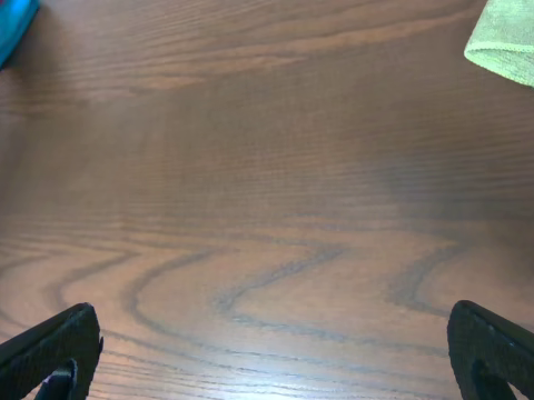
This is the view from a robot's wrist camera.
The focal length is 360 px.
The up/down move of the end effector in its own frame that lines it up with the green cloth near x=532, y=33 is 7.2 cm up.
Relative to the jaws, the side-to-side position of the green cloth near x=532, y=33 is 19.2 cm to the right.
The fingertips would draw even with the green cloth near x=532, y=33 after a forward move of 21.8 cm.
